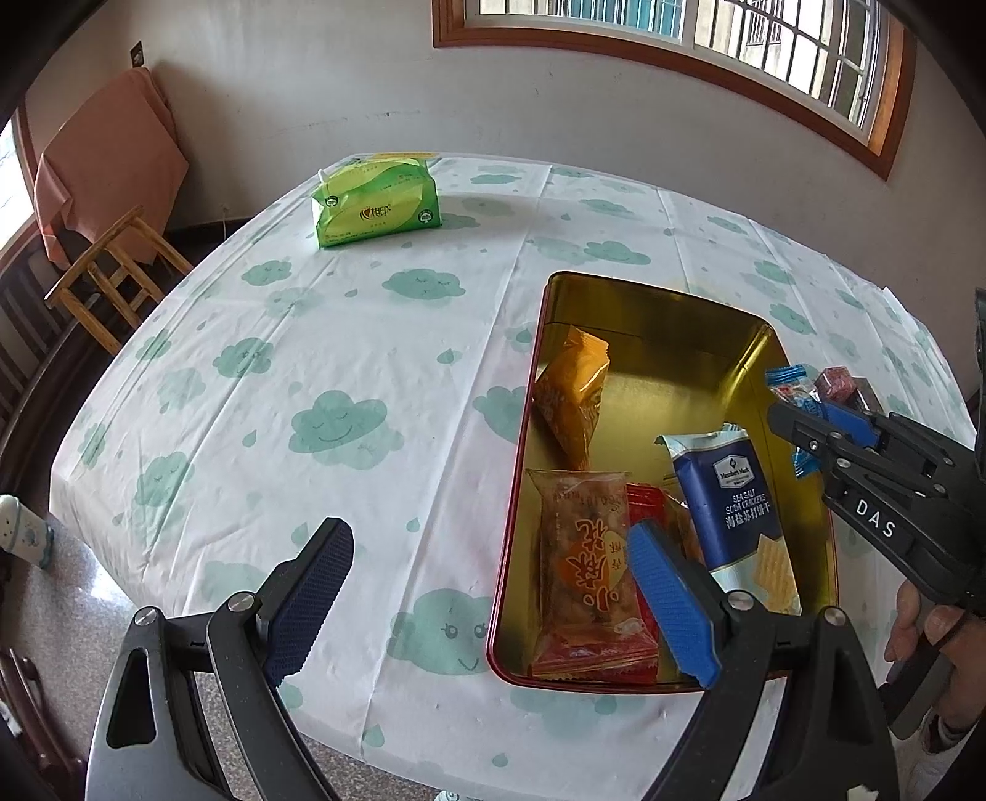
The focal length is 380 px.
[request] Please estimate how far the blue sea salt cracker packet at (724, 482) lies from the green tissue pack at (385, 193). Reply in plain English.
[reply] 14.9 inches
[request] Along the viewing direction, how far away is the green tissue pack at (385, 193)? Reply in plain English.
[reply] Roughly 12.7 inches from the viewpoint.
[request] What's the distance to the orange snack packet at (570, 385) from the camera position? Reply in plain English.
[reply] I'd say 7.6 inches.
